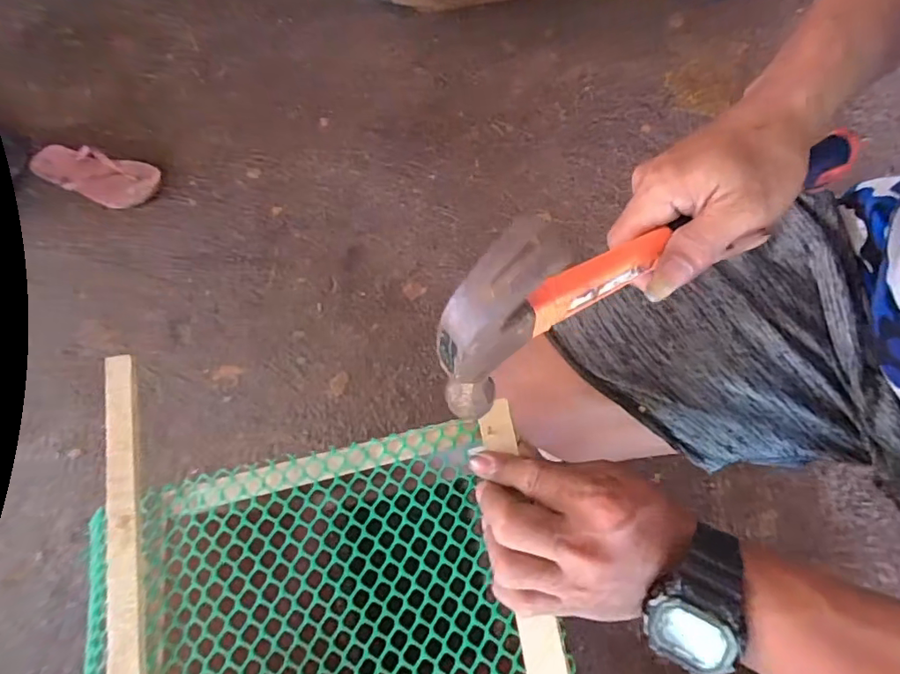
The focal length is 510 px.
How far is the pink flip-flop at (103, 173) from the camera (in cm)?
86.1
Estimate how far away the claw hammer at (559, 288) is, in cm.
30.6
